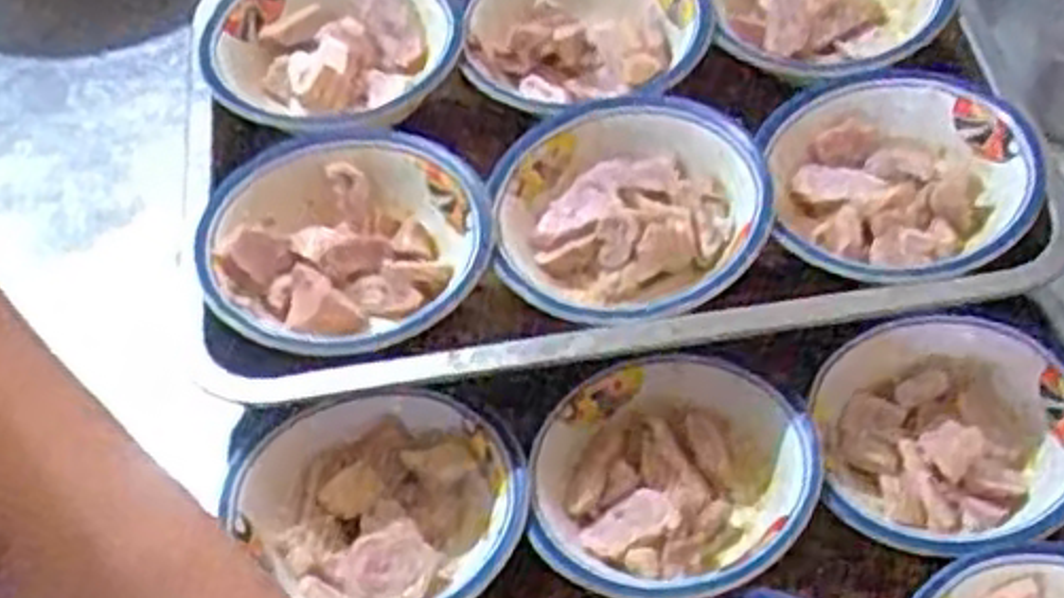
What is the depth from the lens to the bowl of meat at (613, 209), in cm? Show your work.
Edge pixels: (491, 209), (773, 209)
Real size across the line of sight ≈ 12.9 cm
Size in the image = 773 − 491 = 282 px
Focal length ≈ 1230 px
Distance = focal length × real size ÷ size in the image = 1230 × 12.9 ÷ 282 = 56.3 cm
